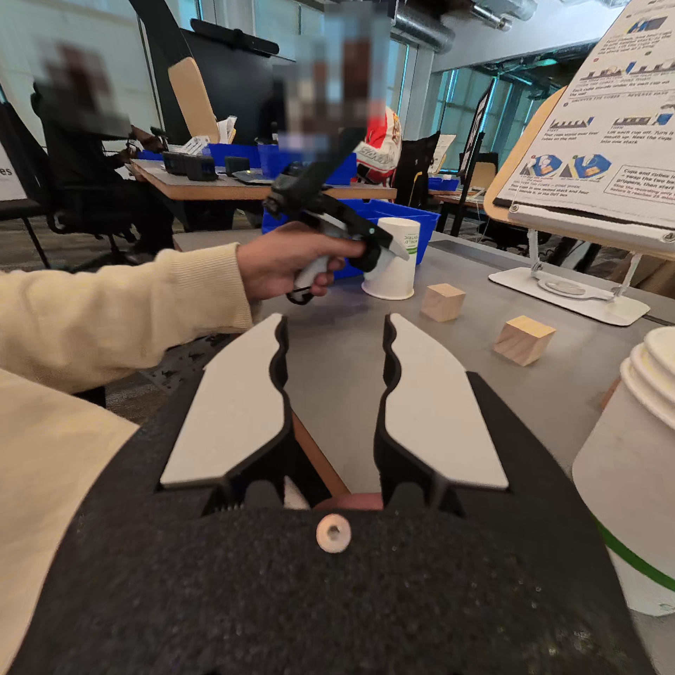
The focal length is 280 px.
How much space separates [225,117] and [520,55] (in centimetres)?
449.9

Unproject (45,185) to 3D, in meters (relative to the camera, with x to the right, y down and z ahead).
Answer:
(-1.681, -0.874, 1.632)

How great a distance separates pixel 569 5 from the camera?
3.701 meters

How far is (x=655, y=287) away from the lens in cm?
105.2

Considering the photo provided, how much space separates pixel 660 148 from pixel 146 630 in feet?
2.073

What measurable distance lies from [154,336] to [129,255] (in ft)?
7.990

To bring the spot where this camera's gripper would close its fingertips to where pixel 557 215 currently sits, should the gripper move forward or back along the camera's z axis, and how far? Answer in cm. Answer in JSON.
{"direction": "forward", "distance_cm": 27.9}

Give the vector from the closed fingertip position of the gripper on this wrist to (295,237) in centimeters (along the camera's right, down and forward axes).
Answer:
(-4.3, -9.4, 15.1)

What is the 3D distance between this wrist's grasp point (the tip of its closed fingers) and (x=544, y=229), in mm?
482

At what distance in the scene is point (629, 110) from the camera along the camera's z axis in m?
0.403

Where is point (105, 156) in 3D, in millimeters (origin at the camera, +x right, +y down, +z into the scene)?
(-1386, -1083, 1695)

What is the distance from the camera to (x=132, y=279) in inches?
10.32

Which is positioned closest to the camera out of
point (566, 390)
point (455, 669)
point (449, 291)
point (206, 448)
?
point (455, 669)

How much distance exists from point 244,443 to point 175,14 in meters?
5.718

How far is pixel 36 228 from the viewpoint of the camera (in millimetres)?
3091

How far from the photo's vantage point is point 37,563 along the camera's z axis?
13.4 cm

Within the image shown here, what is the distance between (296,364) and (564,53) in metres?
6.888

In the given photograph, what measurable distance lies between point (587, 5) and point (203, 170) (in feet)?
19.264

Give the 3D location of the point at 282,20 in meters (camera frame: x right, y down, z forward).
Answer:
(-0.777, -4.442, 3.974)

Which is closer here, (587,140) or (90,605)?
(90,605)

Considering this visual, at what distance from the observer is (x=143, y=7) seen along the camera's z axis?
0.928 metres

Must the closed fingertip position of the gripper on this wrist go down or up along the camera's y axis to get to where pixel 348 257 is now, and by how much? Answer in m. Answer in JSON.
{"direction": "up", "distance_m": 0.082}

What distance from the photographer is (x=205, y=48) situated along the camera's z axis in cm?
290.0

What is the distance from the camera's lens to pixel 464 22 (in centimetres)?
464.0

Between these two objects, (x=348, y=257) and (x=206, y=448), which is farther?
(x=348, y=257)

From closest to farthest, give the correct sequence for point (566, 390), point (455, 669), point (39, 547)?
point (455, 669)
point (39, 547)
point (566, 390)

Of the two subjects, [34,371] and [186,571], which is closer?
[186,571]
